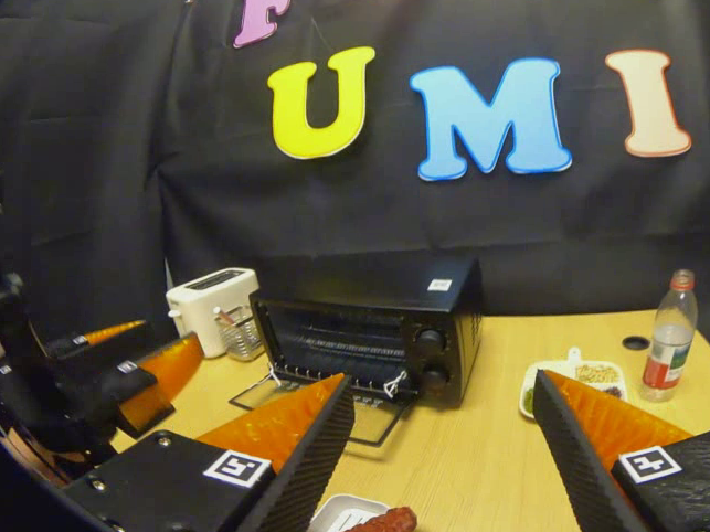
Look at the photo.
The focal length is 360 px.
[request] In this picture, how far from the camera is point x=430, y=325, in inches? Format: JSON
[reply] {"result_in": 16.6}
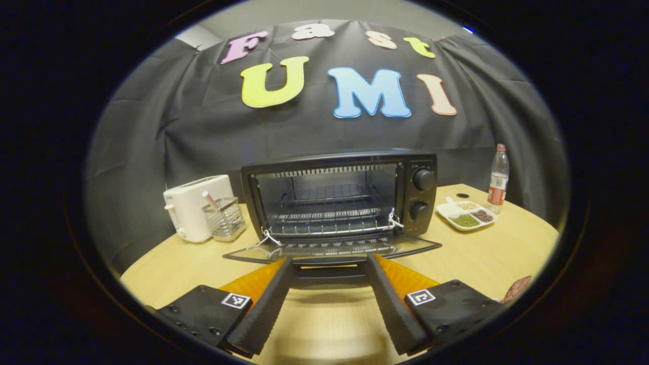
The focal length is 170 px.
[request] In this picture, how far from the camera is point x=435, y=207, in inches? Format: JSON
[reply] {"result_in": 17.0}
